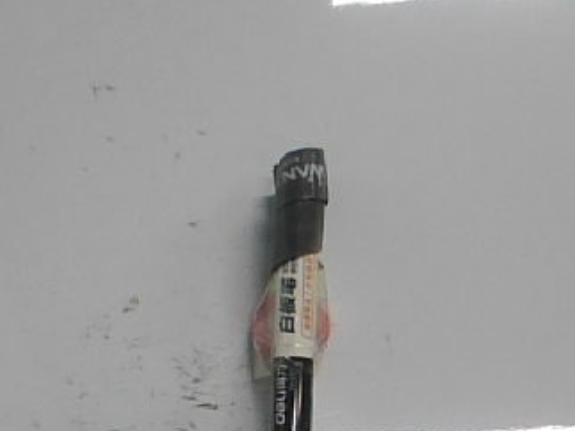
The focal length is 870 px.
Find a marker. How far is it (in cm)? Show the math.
Location: (289, 325)
Edges: (257, 312), (326, 312)
Size in the image = 326 - 257 = 69 px
Physical size ≈ 2.6 cm
Distance = focal length × physical size / size in the image = 870 × 2.6 / 69 = 32.8 cm
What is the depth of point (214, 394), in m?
0.338
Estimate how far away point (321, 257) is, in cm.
34.8
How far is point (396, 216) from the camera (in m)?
0.351
